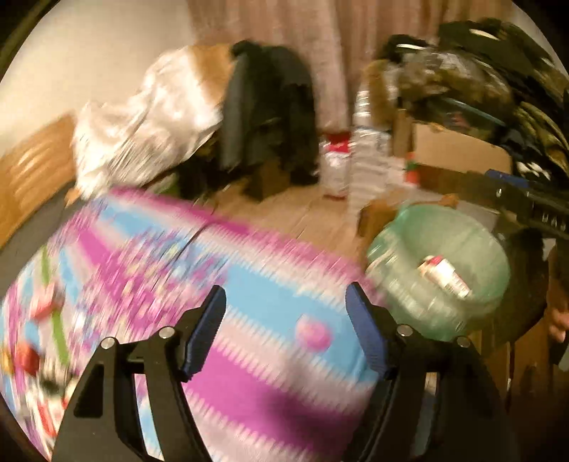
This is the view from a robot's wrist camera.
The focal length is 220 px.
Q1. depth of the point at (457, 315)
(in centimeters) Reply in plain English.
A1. 20.8 centimetres.

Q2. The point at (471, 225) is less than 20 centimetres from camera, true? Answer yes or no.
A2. no

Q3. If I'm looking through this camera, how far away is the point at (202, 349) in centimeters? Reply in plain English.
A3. Somewhere near 7.2 centimetres.

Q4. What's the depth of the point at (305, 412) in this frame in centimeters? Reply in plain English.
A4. It's 16.4 centimetres away.

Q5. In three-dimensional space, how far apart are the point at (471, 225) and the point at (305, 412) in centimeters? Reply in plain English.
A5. 45.1 centimetres

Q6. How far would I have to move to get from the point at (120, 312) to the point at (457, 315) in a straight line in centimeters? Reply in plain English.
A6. roughly 49.5 centimetres

